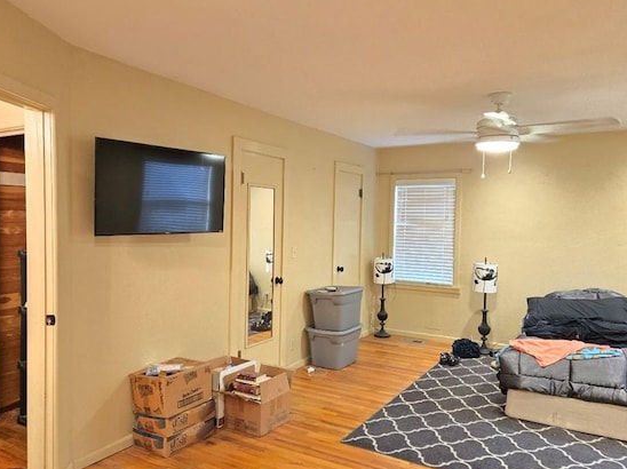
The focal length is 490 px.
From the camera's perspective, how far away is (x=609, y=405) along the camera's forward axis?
11.2 feet

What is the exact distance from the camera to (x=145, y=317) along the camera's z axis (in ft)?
11.0

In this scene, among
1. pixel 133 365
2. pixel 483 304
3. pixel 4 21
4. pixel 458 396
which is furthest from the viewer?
pixel 483 304

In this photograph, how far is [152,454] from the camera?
311 centimetres

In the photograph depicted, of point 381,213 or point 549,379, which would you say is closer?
point 549,379

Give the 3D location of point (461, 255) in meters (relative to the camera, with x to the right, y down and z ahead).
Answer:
(1.87, 0.27, 6.16)

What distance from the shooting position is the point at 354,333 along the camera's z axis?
5188 mm

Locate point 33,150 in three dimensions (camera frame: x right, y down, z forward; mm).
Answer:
(-1503, -451, 2650)

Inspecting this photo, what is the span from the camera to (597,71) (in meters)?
3.14

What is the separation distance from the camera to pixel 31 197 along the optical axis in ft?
8.76

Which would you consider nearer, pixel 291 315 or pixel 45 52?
pixel 45 52

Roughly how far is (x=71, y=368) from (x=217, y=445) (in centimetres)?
107

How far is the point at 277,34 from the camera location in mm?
2630

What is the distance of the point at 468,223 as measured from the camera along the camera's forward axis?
6094 millimetres

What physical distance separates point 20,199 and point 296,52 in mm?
2489

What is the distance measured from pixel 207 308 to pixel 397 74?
7.34ft

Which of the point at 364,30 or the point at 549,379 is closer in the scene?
the point at 364,30

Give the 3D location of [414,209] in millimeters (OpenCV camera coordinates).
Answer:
(1338, -323, 6465)

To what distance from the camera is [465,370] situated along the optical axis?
5.04 meters

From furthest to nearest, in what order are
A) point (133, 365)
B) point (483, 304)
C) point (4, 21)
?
1. point (483, 304)
2. point (133, 365)
3. point (4, 21)

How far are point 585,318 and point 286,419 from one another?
2.87 metres

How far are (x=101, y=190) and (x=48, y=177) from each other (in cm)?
32

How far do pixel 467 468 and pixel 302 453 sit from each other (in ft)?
3.39
